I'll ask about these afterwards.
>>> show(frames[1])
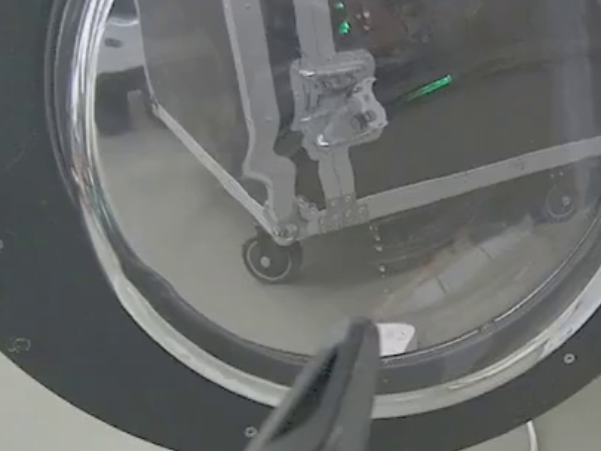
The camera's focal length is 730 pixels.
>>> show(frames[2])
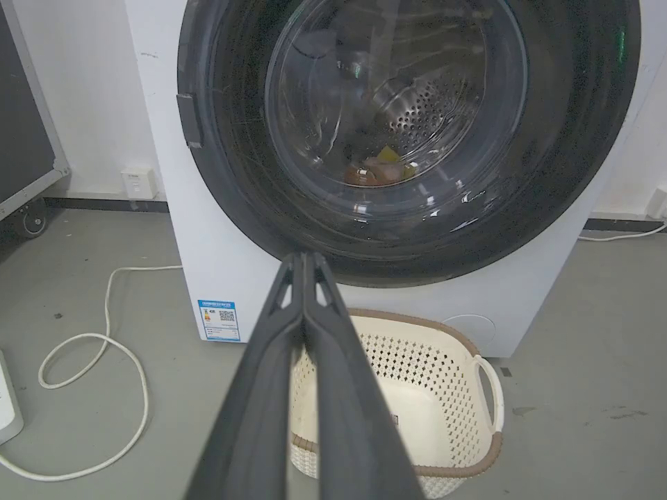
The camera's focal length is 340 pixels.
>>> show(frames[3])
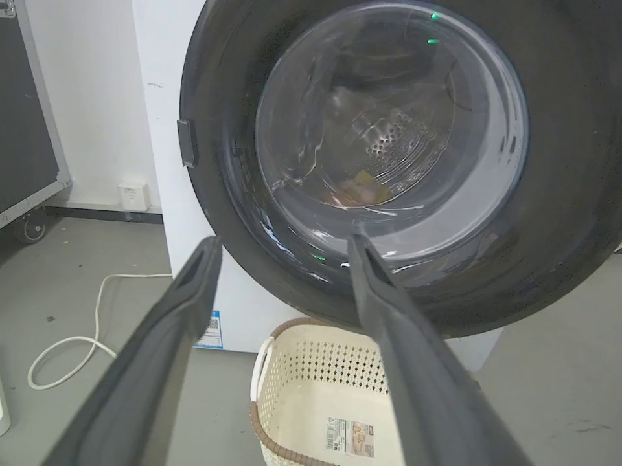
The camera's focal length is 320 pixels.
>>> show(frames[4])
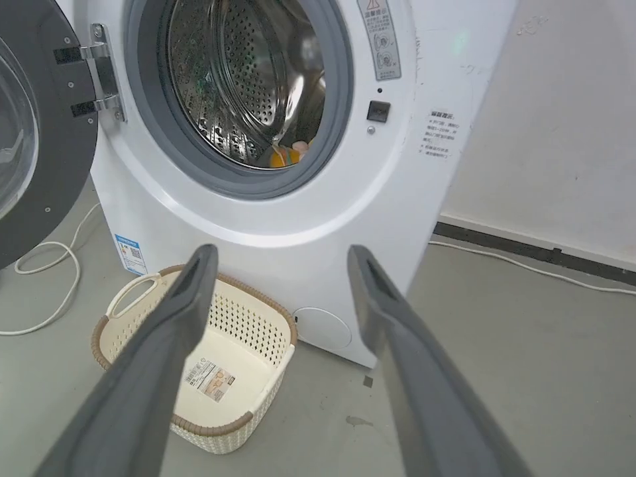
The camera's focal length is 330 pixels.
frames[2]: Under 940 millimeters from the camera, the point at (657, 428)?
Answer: Yes
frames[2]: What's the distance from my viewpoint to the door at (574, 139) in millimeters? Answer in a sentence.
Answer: Relative to the camera, the door at (574, 139) sits at a depth of 388 millimeters.
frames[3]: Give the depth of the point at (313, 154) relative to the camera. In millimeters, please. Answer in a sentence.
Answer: Relative to the camera, the point at (313, 154) sits at a depth of 478 millimeters.
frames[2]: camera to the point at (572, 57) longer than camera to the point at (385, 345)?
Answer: No
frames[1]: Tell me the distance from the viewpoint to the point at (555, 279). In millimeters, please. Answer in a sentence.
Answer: As far as I can tell, the point at (555, 279) is 363 millimeters from the camera.
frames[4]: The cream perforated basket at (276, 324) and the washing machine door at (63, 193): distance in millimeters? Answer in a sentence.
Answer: Taking depth into account, the cream perforated basket at (276, 324) and the washing machine door at (63, 193) are 407 millimeters apart.
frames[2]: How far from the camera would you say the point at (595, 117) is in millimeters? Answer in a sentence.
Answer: The picture puts the point at (595, 117) at a depth of 371 millimeters.
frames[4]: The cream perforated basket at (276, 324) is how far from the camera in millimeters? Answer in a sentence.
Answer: The depth of the cream perforated basket at (276, 324) is 570 millimeters.
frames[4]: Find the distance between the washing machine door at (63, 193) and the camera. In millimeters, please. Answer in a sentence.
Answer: From where the picture was taken, the washing machine door at (63, 193) is about 451 millimeters away.
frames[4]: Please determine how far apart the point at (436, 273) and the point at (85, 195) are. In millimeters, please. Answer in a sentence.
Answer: The point at (85, 195) lies at a distance from the point at (436, 273) of about 1143 millimeters.
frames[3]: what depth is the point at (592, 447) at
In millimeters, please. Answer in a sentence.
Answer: The distance between the camera and the point at (592, 447) comes out to 570 millimeters.
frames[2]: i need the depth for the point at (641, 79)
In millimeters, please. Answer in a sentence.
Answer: Measured from the camera, the point at (641, 79) is 387 millimeters away.
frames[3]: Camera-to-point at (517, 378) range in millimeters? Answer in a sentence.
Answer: The point at (517, 378) appears at a camera distance of 691 millimeters.
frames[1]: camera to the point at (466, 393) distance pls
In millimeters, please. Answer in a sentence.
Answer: In camera coordinates, the point at (466, 393) has a depth of 371 millimeters.
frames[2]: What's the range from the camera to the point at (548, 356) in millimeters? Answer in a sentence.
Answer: As far as I can tell, the point at (548, 356) is 726 millimeters from the camera.
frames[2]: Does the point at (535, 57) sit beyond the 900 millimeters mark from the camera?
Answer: No
